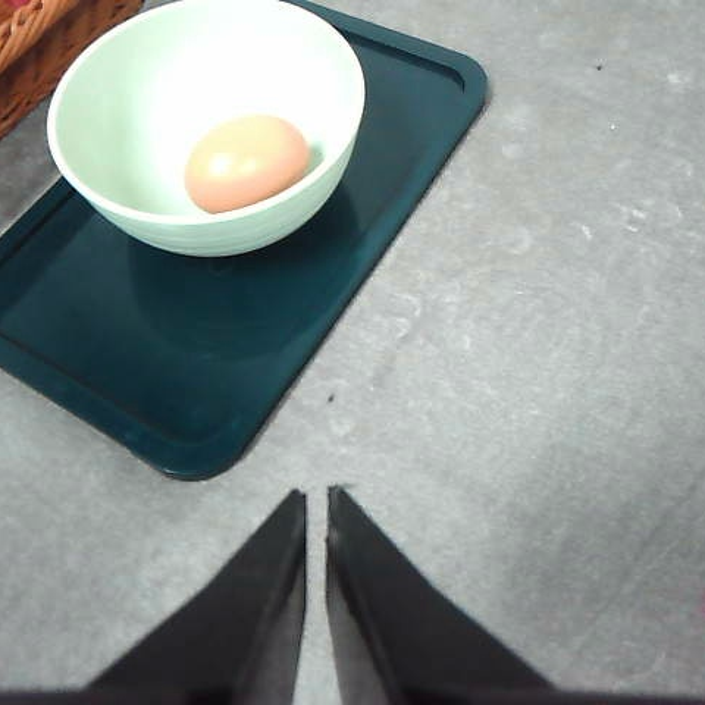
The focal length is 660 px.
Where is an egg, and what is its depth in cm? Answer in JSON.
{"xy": [251, 157], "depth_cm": 28.5}
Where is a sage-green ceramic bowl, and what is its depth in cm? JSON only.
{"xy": [187, 66], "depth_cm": 32.3}
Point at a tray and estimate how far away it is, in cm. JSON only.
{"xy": [174, 351], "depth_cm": 29.2}
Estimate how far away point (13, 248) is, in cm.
32.1
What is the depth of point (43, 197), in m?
0.335
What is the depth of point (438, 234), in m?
0.316
